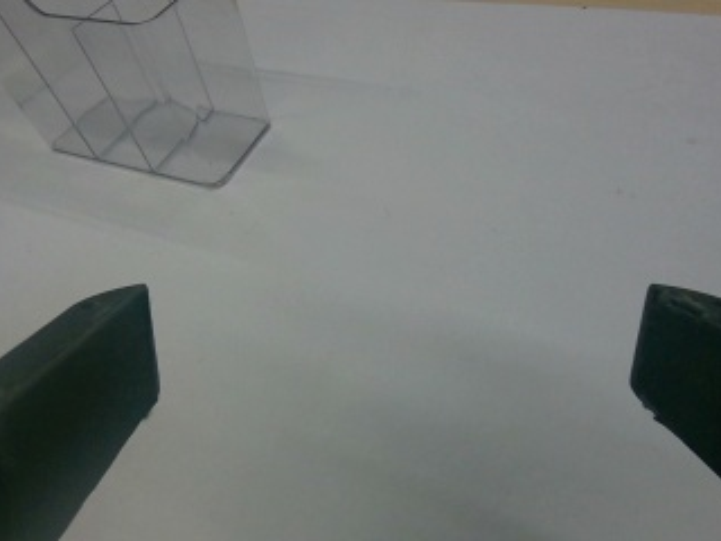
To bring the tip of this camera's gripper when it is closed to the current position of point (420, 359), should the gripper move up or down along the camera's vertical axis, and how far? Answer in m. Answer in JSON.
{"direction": "down", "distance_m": 0.026}

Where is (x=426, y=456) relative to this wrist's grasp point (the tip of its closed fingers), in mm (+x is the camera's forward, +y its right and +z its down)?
(48, 16, 54)

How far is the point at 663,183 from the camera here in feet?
0.73

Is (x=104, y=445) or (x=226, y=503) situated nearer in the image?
(x=104, y=445)

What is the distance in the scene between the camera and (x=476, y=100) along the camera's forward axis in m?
0.27

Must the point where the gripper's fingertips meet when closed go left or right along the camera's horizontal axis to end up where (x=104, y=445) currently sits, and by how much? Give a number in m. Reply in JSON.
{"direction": "left", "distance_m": 0.043}

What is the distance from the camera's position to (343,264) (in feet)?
0.70

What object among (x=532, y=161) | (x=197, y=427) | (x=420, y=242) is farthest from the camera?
(x=532, y=161)

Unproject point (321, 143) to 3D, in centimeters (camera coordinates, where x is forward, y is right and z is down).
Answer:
(26.4, -2.1, -6.9)

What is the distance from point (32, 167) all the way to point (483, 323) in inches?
10.73

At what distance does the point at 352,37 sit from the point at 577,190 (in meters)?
0.19

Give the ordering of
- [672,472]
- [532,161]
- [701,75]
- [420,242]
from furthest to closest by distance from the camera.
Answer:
[701,75]
[532,161]
[420,242]
[672,472]

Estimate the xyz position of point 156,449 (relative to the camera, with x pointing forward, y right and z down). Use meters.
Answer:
(0.170, -0.072, 0.063)

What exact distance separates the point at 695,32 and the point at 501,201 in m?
0.18

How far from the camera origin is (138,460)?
6.60 inches

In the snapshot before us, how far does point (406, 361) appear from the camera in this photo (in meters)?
0.18

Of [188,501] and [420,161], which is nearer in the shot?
[188,501]

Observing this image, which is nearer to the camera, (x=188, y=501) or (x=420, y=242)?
(x=188, y=501)

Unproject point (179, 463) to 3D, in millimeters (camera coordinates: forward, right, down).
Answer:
(166, -62, 66)

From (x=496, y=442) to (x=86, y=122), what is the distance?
242 mm

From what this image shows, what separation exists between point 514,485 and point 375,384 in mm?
56

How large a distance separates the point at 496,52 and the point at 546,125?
7.4cm

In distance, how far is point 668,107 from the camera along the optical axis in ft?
0.83

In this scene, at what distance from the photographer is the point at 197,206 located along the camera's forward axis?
0.25m

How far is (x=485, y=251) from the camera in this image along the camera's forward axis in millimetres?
209

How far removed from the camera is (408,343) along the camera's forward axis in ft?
0.61

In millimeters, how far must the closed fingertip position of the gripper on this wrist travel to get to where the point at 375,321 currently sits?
83
